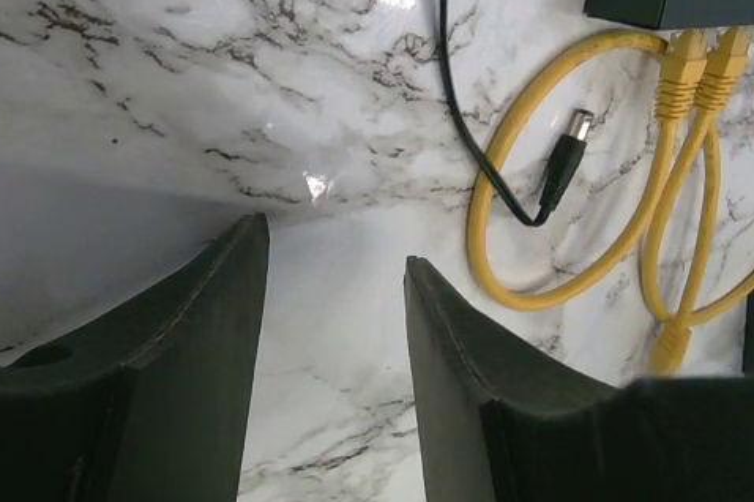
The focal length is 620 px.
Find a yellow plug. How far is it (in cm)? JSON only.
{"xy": [685, 63], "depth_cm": 20.0}
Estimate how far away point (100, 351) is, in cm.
7.7
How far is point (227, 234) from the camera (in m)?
0.133
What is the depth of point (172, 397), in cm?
8.1
